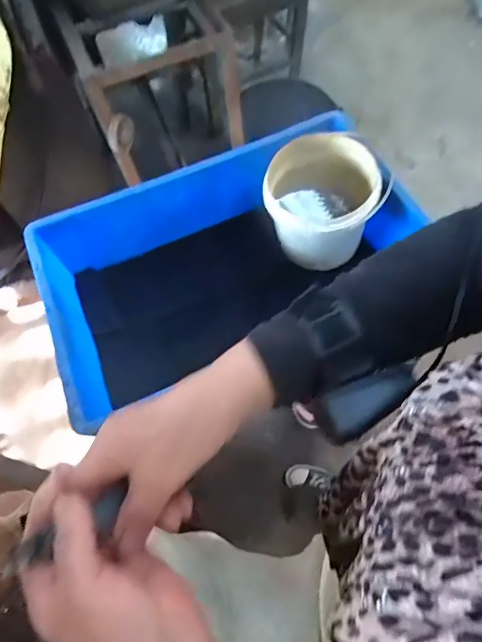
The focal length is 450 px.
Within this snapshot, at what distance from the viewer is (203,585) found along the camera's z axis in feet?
1.712

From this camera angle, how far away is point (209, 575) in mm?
548

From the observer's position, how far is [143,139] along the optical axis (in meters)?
1.633

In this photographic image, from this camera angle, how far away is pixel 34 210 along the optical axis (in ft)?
4.213

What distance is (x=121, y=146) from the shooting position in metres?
1.165

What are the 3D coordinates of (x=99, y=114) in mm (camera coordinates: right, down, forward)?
(-340, -496, 1081)

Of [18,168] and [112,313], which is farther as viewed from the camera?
[18,168]

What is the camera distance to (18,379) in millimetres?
1409

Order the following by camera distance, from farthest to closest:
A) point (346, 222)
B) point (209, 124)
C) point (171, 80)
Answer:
point (209, 124) → point (171, 80) → point (346, 222)

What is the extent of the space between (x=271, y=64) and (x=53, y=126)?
118.9 centimetres

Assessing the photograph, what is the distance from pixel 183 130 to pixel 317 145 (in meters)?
1.280

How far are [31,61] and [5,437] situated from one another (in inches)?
38.30

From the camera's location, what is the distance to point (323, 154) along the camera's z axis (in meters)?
0.662

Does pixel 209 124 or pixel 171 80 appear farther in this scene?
pixel 209 124

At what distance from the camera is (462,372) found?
22.5cm

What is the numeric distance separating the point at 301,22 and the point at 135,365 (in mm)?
1363

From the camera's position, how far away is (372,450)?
25.3 cm

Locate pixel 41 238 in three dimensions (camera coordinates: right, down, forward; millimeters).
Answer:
(-299, -124, 676)

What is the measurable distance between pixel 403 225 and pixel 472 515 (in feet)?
1.724

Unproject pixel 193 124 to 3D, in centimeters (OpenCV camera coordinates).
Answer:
(-19.0, -77.9, 178.7)

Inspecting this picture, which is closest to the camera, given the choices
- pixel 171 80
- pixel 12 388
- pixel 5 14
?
pixel 5 14

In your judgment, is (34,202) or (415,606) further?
(34,202)

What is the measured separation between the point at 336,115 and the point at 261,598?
672 mm
